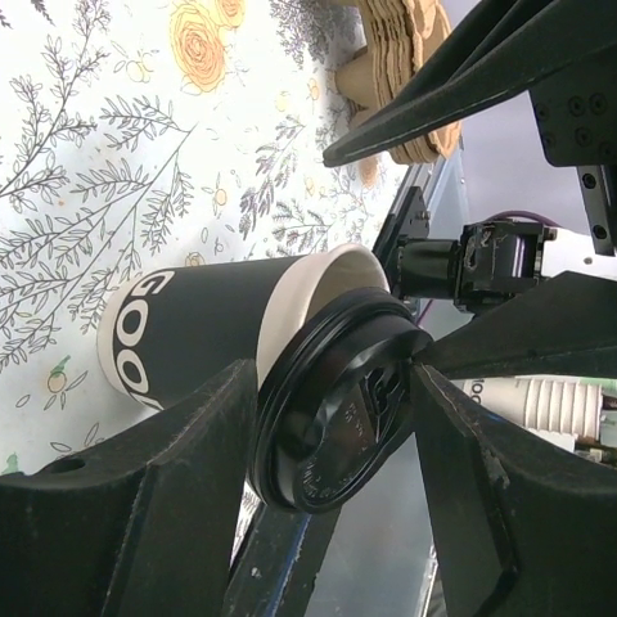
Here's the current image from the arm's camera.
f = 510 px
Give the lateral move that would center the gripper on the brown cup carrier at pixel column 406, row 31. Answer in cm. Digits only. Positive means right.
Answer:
+4.6
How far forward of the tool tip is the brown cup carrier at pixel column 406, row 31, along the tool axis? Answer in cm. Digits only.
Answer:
28.5
